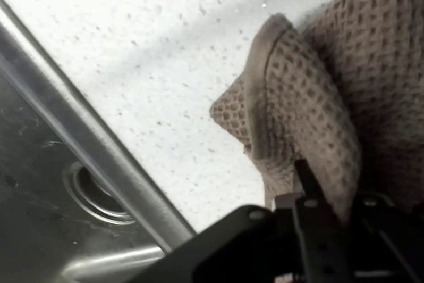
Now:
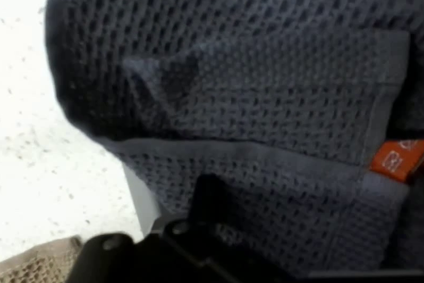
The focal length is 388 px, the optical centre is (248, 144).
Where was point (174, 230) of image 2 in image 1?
on the gripper
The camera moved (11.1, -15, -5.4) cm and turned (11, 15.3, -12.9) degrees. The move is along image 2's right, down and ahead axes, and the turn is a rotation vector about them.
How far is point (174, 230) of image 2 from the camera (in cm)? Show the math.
Same point in image 1: it moves with the camera, so can't triangulate
Depth by eye ~ 11.0 cm
